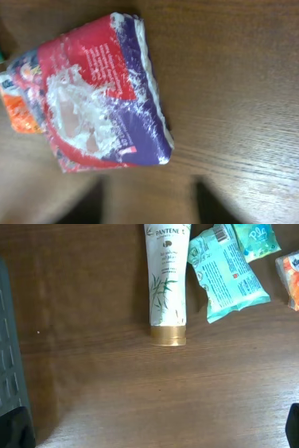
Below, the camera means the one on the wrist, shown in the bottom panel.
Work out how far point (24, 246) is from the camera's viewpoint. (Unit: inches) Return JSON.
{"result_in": 14.3}

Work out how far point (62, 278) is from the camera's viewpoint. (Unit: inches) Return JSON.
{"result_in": 14.5}

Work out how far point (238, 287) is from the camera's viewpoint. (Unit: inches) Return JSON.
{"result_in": 12.6}

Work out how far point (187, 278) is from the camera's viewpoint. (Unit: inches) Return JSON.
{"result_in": 14.3}

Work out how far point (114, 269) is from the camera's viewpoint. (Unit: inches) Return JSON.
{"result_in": 14.3}

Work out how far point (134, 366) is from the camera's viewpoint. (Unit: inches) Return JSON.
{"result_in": 15.3}

